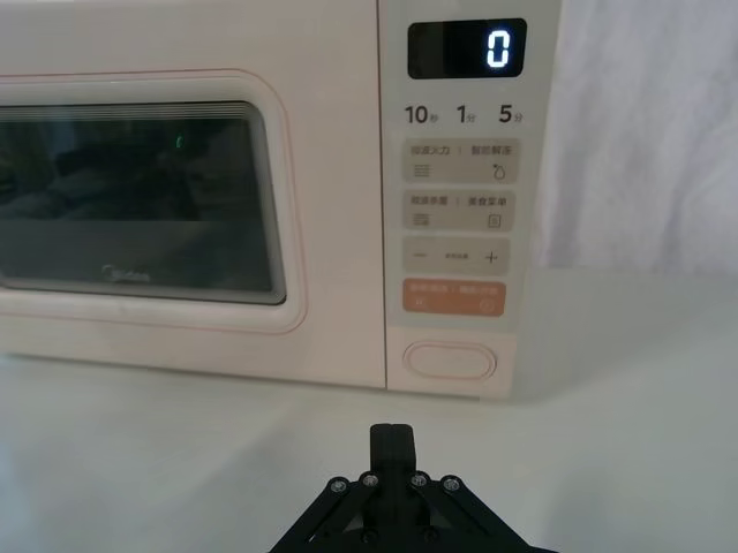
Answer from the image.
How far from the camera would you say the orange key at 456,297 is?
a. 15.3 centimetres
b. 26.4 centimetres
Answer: b
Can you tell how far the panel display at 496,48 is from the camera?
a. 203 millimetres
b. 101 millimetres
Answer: a
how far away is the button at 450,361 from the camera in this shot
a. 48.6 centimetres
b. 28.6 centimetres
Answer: b
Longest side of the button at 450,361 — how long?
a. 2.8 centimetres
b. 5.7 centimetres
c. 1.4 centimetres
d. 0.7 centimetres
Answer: b
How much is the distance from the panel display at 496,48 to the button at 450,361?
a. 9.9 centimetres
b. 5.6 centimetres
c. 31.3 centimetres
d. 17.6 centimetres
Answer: d
